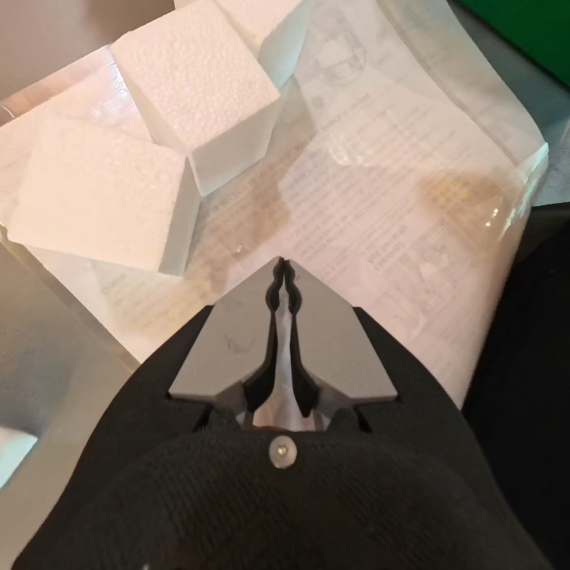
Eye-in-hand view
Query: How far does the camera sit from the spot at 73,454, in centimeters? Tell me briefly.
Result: 12.4 centimeters, roughly.
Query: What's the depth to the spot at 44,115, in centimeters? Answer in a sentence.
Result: That's 12.7 centimeters.
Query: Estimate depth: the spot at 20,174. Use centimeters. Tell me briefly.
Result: Roughly 12.4 centimeters from the viewpoint.
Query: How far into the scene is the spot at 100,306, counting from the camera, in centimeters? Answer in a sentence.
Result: The camera is 12.9 centimeters from the spot at 100,306.
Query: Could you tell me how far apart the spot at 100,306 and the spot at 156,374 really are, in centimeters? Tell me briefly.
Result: Around 8.7 centimeters, point to point.
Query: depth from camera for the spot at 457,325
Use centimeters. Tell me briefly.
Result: Somewhere near 16.1 centimeters.
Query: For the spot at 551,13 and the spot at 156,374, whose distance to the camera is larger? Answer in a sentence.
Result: The spot at 551,13 is farther.
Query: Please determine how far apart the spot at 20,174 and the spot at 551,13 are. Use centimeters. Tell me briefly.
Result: About 37.0 centimeters, straight-line.
